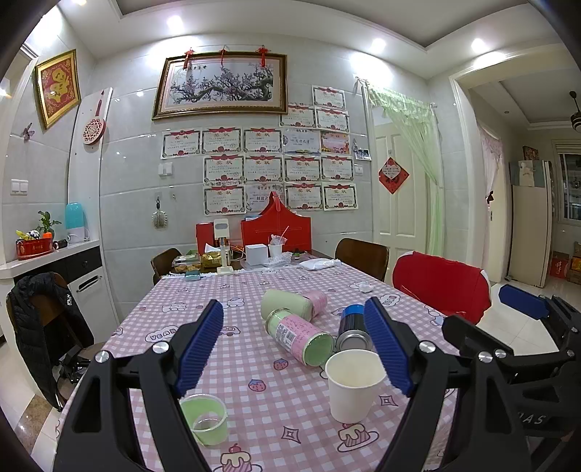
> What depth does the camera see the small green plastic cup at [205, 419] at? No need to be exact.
0.2 m.
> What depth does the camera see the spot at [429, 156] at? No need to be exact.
1.8 m.
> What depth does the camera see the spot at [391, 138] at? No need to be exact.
2.1 m.
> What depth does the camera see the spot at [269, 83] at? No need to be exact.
1.3 m.
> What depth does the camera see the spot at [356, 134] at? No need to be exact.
1.5 m.
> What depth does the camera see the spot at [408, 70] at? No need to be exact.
1.6 m.
